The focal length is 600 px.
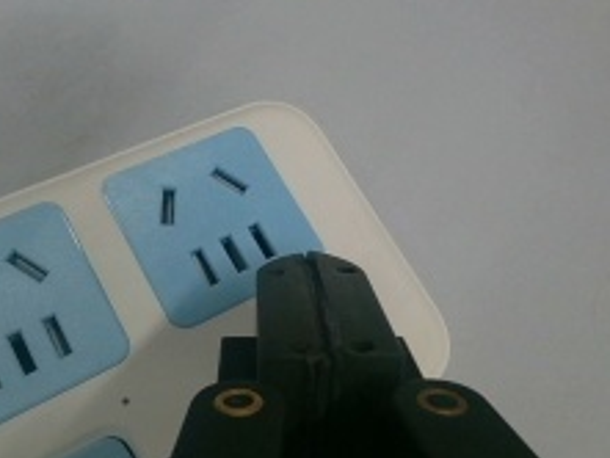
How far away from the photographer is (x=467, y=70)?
0.634 ft

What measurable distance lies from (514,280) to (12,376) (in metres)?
0.13

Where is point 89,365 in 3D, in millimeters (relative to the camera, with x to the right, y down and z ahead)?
(-37, 24, 99)

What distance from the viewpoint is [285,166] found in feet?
0.42

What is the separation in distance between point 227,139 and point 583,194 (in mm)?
114

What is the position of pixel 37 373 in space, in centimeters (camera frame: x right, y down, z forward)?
(-4.5, 2.5, 9.7)

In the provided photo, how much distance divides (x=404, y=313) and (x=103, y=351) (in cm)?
5.8

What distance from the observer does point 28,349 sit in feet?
0.32

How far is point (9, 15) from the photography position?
0.16 meters

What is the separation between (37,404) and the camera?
0.311ft

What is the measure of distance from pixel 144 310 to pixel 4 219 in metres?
0.03

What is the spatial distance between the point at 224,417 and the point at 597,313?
5.34 inches

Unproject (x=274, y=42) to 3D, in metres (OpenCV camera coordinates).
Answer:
(-0.009, -0.054, 0.179)

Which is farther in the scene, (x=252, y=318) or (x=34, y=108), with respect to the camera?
(x=34, y=108)

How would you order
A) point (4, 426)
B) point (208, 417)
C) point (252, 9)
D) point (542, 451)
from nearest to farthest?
point (208, 417) < point (4, 426) < point (542, 451) < point (252, 9)

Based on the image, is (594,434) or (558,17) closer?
(594,434)

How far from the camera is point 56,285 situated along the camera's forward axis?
4.07 inches

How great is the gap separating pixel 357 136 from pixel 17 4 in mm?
101

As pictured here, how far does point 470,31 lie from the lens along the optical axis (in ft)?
0.66

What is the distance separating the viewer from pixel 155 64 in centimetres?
16.6

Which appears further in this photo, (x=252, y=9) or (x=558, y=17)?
(x=558, y=17)

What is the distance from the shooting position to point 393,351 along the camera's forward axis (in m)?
0.08

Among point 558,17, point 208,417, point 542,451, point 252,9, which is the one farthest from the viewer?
point 558,17
